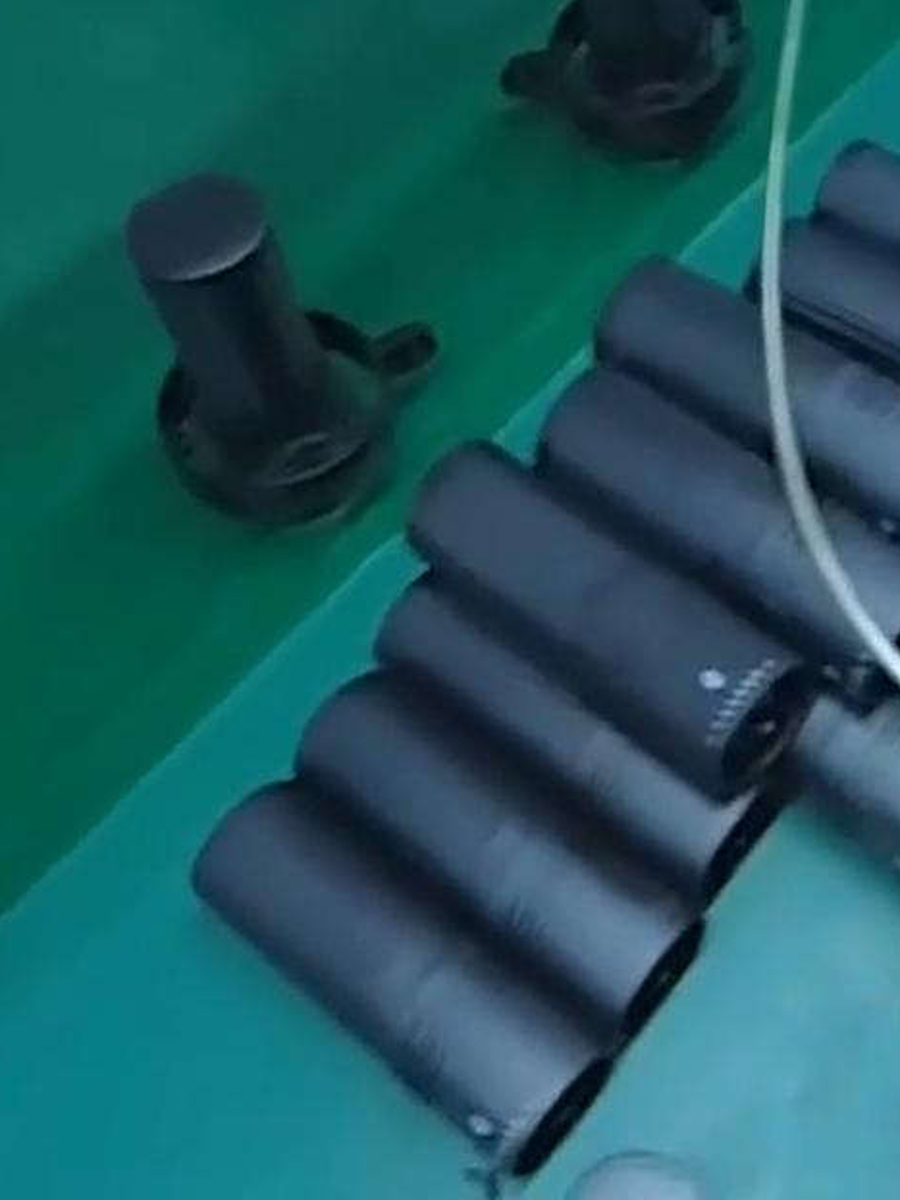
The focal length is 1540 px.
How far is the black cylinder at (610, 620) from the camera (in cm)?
56.8
